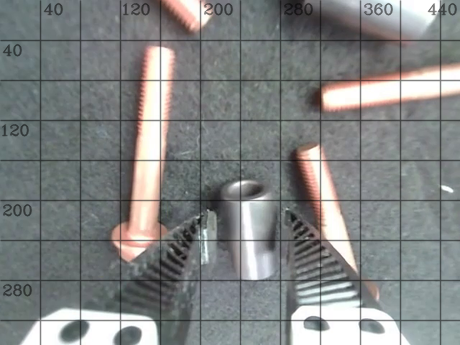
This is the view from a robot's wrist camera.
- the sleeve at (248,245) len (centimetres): 3.9
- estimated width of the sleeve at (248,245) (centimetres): 1.9
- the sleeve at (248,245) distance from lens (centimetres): 12.0
